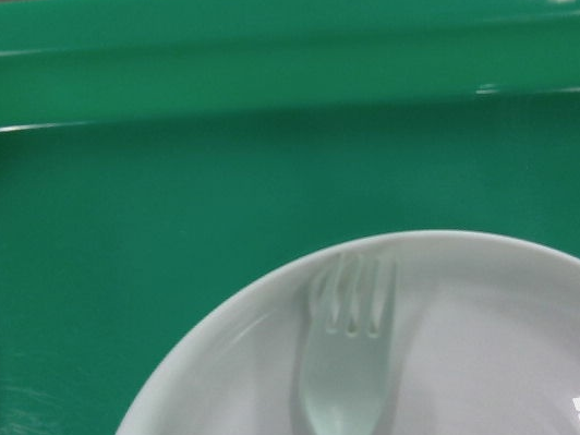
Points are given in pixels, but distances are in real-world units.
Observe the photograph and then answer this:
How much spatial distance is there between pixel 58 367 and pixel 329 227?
95 mm

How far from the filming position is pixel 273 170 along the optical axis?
157mm

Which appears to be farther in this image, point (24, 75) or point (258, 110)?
point (258, 110)

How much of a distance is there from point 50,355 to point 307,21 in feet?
0.408

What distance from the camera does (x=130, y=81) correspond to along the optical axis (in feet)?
0.458

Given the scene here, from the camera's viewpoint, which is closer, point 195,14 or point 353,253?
point 195,14

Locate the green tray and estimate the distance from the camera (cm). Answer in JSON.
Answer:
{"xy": [179, 190], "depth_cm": 15.8}

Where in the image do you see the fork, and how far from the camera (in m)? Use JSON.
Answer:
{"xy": [348, 373], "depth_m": 0.150}

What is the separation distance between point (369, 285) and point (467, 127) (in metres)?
0.058

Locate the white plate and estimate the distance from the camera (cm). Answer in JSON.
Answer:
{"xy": [528, 329], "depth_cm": 15.0}

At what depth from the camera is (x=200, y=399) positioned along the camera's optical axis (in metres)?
0.152

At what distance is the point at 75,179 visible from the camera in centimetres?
15.9

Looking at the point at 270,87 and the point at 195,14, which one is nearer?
the point at 195,14

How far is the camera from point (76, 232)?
158 mm

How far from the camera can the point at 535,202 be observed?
155 mm

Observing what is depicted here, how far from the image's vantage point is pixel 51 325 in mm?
158

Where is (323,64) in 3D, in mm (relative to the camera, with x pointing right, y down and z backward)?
(9, -41, -138)

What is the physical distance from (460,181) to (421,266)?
0.030 meters

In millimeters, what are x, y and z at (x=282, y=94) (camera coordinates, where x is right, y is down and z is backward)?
(-2, -36, -151)

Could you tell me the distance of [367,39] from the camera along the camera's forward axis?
0.420 feet
